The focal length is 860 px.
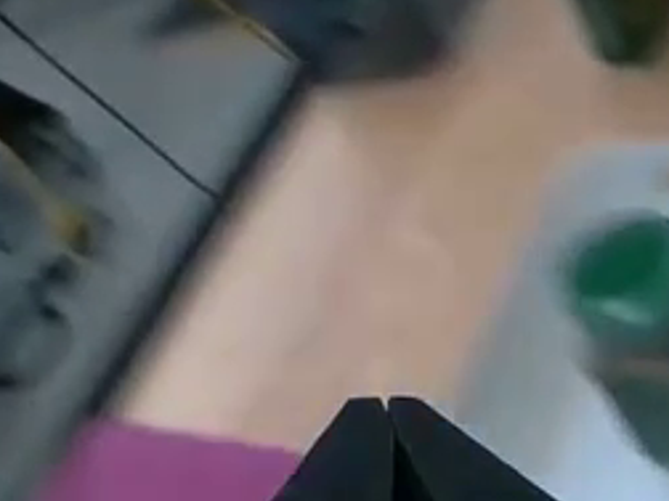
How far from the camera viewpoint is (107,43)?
3803 mm

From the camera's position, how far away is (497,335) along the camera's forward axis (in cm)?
34.3

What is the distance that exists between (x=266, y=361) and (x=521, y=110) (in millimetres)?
225

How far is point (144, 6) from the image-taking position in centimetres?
384.0

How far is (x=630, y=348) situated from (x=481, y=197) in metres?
0.250

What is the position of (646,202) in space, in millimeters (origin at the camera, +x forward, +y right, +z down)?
(368, 130, -19)

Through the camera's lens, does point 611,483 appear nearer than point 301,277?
Yes

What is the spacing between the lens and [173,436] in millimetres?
511

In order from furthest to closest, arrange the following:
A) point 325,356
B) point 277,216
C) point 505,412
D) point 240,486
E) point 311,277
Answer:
point 277,216 → point 311,277 → point 325,356 → point 240,486 → point 505,412

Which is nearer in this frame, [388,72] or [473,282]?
[473,282]

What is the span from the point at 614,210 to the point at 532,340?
6.8 cm

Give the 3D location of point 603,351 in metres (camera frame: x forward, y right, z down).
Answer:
(0.284, 0.088, 0.033)

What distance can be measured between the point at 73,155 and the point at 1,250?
0.457m

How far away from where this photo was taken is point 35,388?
2313 millimetres

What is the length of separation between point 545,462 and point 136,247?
2.246m

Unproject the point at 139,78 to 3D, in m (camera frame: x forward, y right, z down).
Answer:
(3.349, -0.763, -0.668)

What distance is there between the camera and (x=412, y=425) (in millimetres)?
93

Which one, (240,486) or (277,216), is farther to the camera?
(277,216)

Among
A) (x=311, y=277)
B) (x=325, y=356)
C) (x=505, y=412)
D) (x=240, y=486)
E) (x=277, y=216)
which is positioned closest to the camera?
(x=505, y=412)

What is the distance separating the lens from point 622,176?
0.364 m

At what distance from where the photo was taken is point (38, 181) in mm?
3259

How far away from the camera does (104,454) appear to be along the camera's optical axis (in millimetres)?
524

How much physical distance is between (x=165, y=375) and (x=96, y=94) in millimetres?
2991
